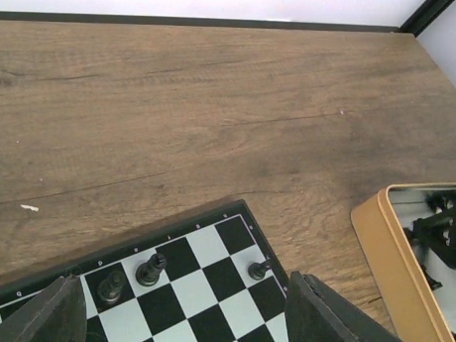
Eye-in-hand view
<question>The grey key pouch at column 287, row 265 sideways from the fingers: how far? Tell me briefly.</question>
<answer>I don't see the grey key pouch anywhere in the frame.</answer>
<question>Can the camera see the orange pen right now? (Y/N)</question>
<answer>N.</answer>
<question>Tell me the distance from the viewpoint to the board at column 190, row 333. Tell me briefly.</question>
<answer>Looks like 306 mm.</answer>
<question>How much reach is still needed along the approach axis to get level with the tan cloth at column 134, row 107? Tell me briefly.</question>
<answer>I don't see any tan cloth in this image.</answer>
